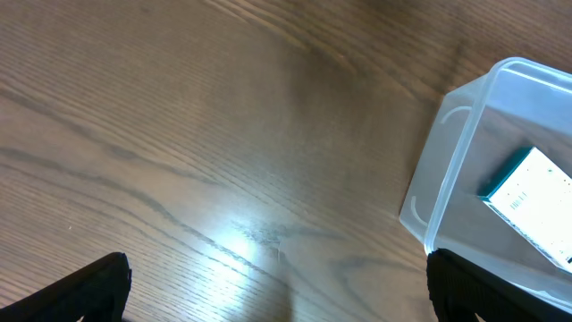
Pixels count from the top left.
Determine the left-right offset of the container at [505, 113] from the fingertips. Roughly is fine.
0.25m right
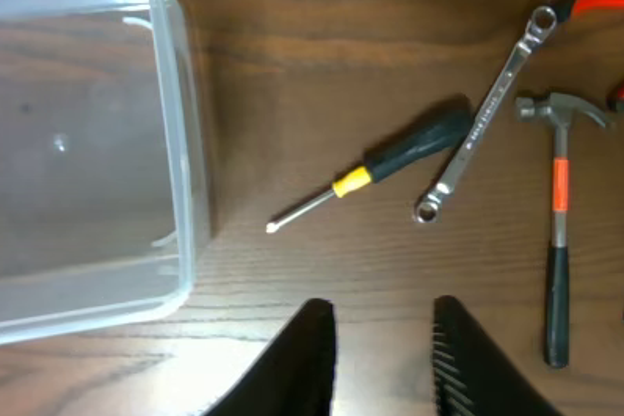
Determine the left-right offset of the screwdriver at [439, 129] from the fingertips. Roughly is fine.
0.04m right
